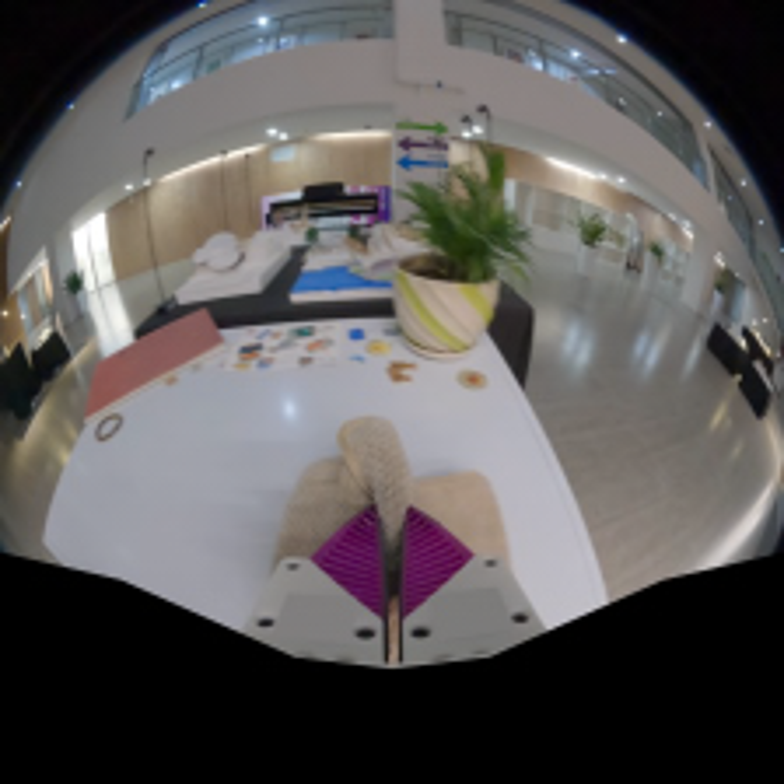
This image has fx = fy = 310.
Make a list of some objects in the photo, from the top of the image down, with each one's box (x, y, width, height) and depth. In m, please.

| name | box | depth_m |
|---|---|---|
| potted green plant | [392, 144, 140, 213] | 0.423 |
| potted green plant | [570, 214, 50, 62] | 3.517 |
| blue folder | [290, 266, 102, 28] | 0.825 |
| colorful sticker sheet | [224, 322, 116, 49] | 0.557 |

